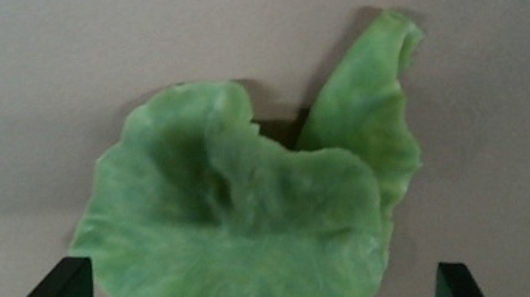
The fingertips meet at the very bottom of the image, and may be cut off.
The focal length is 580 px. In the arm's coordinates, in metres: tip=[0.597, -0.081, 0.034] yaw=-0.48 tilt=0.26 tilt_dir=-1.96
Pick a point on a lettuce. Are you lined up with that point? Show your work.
Lettuce: at (245, 230)
Going straight down, the gripper lands at: (266, 264)
Error right in the image ~ -0.006 m
Error up in the image ~ 0.009 m
Image right, in the arm's axes = (cos(yaw), sin(yaw)) = (cos(-0.48), sin(-0.48)) = (0.887, -0.462)
Image up, in the arm's axes = (-sin(yaw), cos(yaw)) = (0.462, 0.887)
Move = error right * image right + error up * image up = -0.006 * (0.887, -0.462) + 0.009 * (0.462, 0.887) = (-0.001, 0.011) m
Target = tip + move = (0.597, -0.081) + (-0.001, 0.011) = (0.596, -0.070) m
Distance to move = sqrt((-0.001)**2 + 0.011**2) = 0.011 m
Lined up (within 0.02 m)? 0.011 < 0.02, so yes
